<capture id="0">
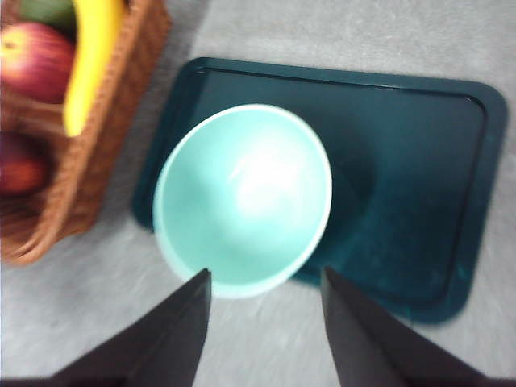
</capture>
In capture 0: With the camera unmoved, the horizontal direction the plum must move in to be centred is right.
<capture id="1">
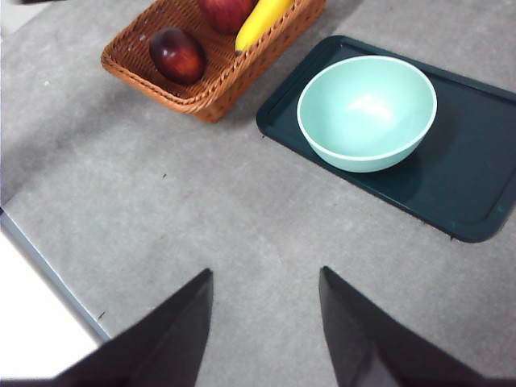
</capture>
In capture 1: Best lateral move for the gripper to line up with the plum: left.
